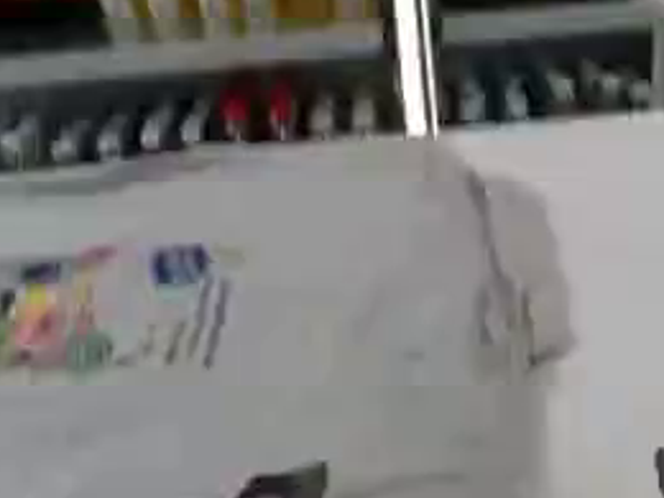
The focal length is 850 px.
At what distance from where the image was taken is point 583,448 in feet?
0.982

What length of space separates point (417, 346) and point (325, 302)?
5.8 cm

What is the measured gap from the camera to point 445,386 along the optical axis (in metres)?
0.338

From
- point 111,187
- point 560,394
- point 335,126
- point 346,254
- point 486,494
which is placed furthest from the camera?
point 335,126

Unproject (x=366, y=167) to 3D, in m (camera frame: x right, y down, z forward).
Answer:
(0.023, -0.049, 0.525)

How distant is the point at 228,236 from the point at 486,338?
169 millimetres

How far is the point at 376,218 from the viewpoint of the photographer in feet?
1.531

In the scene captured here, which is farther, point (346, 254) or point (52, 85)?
point (52, 85)

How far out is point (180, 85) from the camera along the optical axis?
146.4cm

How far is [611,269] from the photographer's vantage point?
39.4cm

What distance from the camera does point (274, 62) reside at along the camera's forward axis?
143.5 cm

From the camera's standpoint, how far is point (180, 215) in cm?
50.0

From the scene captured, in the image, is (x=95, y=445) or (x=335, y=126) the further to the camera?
(x=335, y=126)

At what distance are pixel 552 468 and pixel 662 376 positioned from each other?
0.225ft

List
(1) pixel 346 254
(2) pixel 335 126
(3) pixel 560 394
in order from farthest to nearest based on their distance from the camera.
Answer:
(2) pixel 335 126 > (1) pixel 346 254 > (3) pixel 560 394

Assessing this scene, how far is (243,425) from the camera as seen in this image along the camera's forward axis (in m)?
0.338

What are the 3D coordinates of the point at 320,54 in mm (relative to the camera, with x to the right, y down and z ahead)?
(-11, -300, 1357)

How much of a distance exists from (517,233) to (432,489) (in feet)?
0.587

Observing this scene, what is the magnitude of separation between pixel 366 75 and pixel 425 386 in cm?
115.9

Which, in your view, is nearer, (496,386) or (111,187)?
(496,386)

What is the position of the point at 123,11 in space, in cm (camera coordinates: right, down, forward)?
(-30.3, -35.4, 136.1)

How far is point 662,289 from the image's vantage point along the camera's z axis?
37.4 centimetres

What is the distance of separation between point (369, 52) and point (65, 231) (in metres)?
0.977
